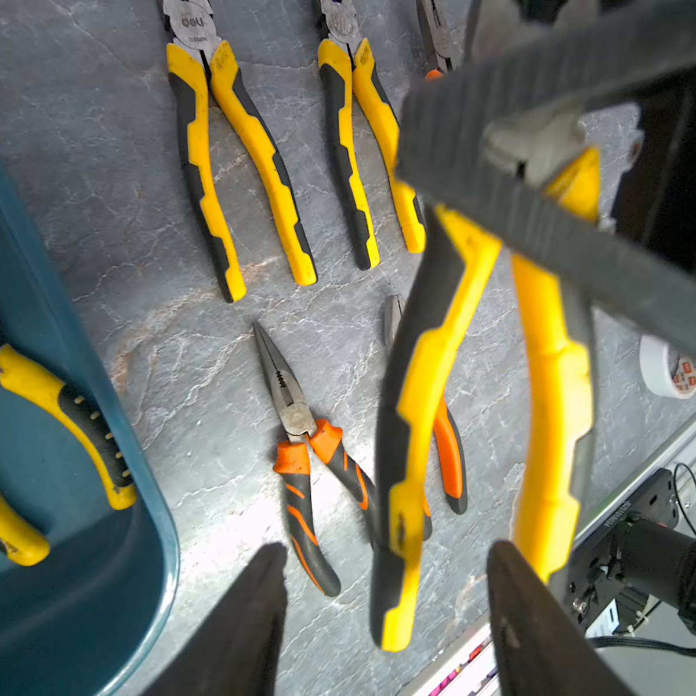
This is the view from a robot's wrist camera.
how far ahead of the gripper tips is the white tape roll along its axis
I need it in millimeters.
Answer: 289
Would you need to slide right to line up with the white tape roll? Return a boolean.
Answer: true
